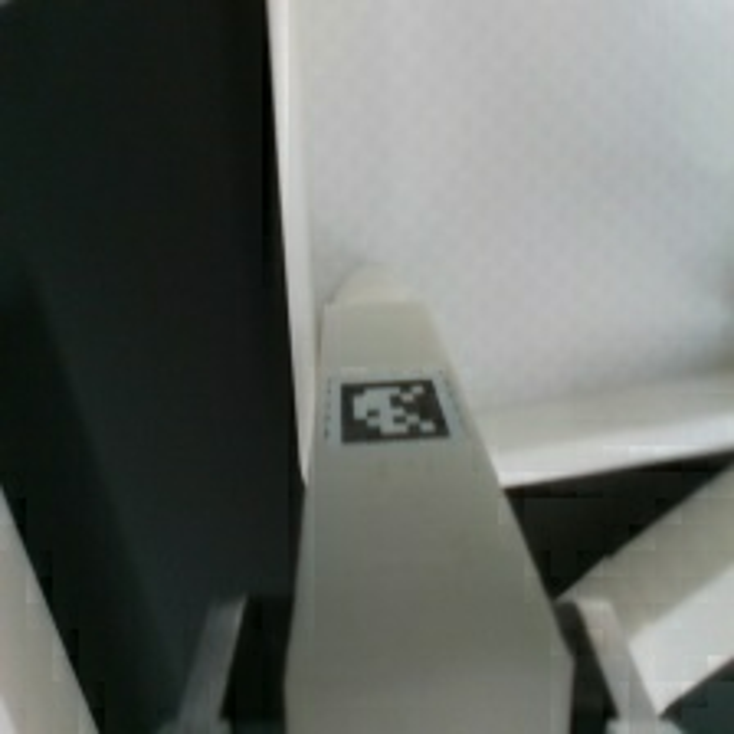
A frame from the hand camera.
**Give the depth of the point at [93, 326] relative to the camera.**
approx. 0.187 metres

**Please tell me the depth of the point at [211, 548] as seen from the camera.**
approx. 0.202 metres

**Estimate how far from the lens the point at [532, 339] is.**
approx. 0.193 metres

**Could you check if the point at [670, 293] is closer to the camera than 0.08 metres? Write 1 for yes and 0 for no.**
0

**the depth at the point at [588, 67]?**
approx. 0.180 metres

